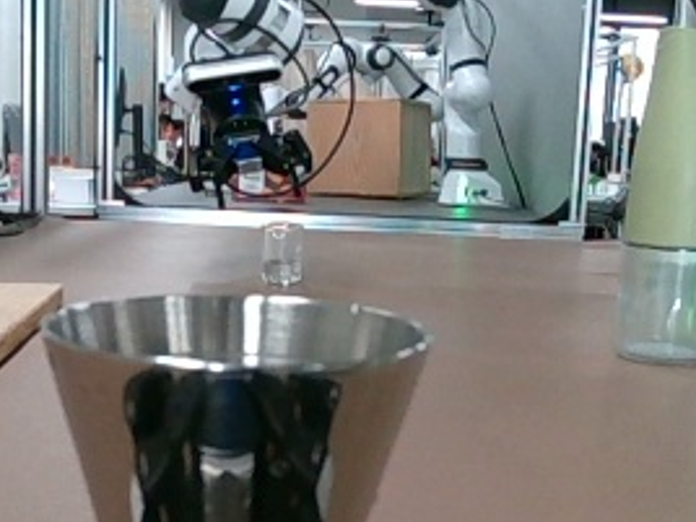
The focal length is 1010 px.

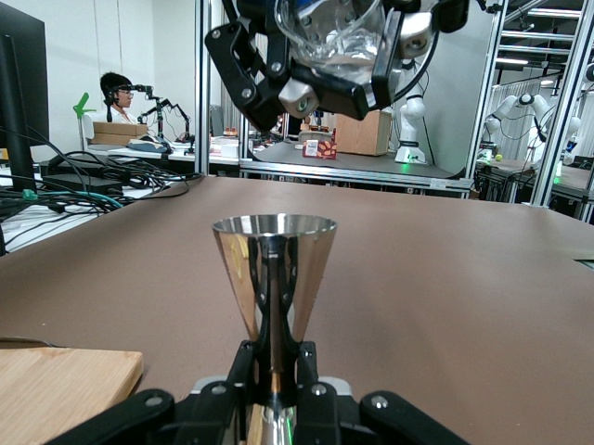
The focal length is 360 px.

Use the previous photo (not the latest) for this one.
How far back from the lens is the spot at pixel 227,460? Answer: ~105 millimetres
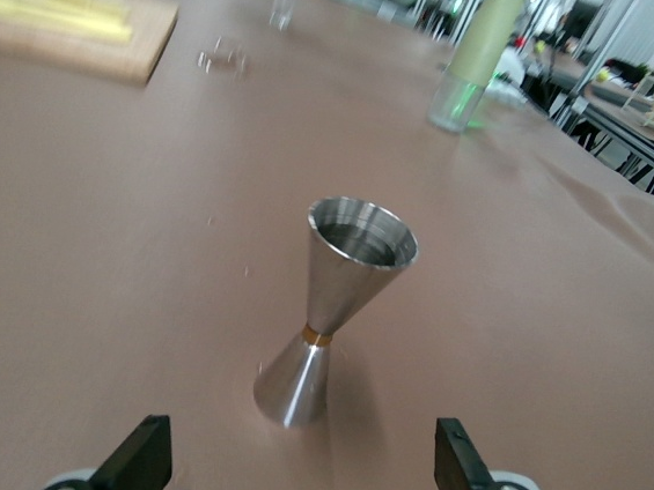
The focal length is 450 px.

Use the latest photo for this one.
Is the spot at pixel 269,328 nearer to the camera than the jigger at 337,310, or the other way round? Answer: the jigger at 337,310
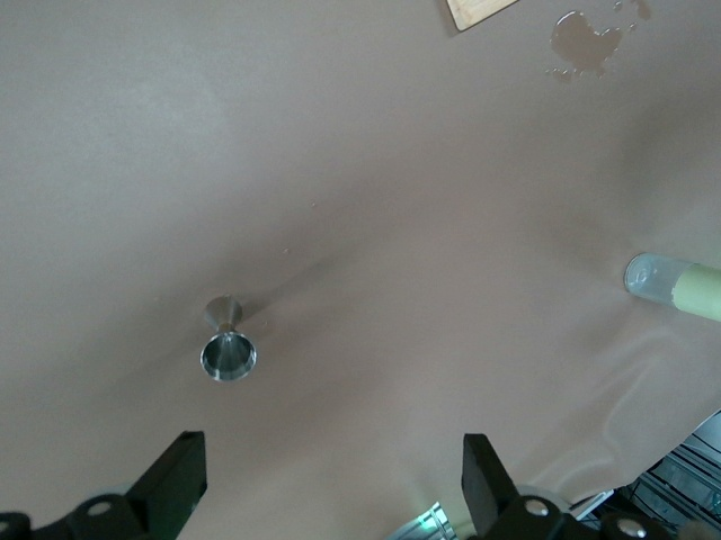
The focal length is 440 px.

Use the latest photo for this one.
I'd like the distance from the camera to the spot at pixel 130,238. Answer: ~440 millimetres
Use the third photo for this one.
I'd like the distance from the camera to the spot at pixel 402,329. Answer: ~318 millimetres
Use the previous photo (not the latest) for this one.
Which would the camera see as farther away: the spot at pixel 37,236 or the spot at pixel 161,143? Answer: the spot at pixel 161,143
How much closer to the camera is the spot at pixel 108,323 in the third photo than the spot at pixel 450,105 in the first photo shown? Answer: 2926 millimetres
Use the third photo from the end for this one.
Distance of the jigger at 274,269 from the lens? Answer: ~113 millimetres
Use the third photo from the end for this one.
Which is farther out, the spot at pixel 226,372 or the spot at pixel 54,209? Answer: the spot at pixel 54,209
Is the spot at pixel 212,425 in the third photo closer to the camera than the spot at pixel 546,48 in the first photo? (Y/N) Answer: Y
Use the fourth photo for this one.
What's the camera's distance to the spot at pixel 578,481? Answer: ~800 millimetres
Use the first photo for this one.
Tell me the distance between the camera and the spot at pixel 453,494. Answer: ~415 millimetres
